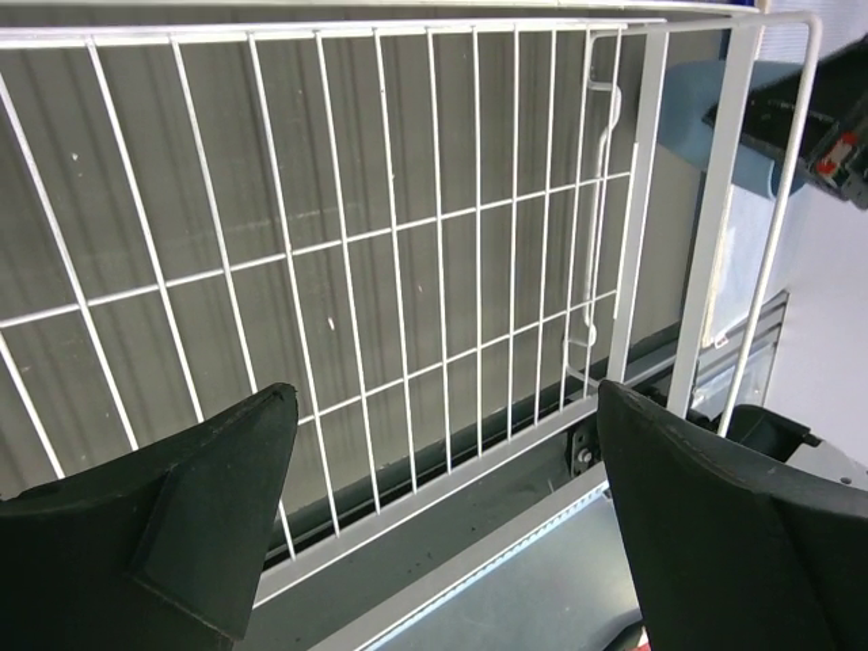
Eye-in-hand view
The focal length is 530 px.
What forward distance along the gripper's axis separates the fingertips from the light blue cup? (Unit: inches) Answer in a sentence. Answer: Moving straight along its axis, the tool tip reaches the level of the light blue cup after 10.5 inches.
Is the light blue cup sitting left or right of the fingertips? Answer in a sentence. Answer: With the gripper as reference, the light blue cup sits to the right.
